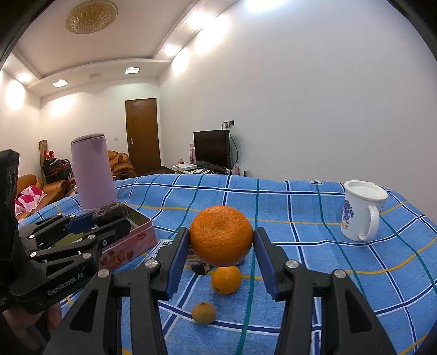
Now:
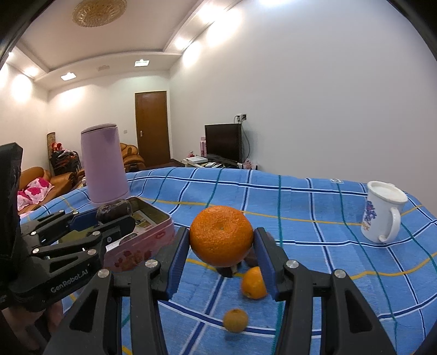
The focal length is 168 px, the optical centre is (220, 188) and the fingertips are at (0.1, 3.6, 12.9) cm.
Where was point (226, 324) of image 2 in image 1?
[195, 316]
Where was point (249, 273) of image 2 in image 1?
[218, 270]
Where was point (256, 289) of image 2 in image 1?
[224, 285]
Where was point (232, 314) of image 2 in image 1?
[200, 307]
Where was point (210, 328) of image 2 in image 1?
[182, 320]
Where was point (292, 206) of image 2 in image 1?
[270, 208]
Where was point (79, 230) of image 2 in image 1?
[76, 233]
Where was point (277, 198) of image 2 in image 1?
[255, 201]
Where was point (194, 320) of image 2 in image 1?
[167, 312]
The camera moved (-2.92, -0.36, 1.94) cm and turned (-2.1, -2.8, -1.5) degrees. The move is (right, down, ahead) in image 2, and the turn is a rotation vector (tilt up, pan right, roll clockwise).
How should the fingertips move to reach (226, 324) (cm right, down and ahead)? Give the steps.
Same point in image 1: (195, 316)
Lens distortion: too large to triangulate
Depth ~ 12.0 cm
Right of the camera ~ 0.6 cm
Down from the camera ~ 12.9 cm
From the fingertips = (right, down, depth) - fingertips = (0.6, 12.9, 12.0) - (0.1, 3.6, 12.9) = (0.5, 9.3, -0.9) cm
Is that point where the fingertips would close? no
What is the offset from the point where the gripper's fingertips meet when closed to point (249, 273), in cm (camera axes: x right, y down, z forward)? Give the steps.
Same point in image 1: (218, 270)
Lens distortion: too large to triangulate
Depth ~ 17.0 cm
Right of the camera ~ 3.3 cm
Down from the camera ~ 9.6 cm
From the fingertips = (right, down, depth) - fingertips = (3.3, 9.6, 17.0) - (0.1, 3.6, 12.9) = (3.2, 6.0, 4.1) cm
Is that point where the fingertips would close? no
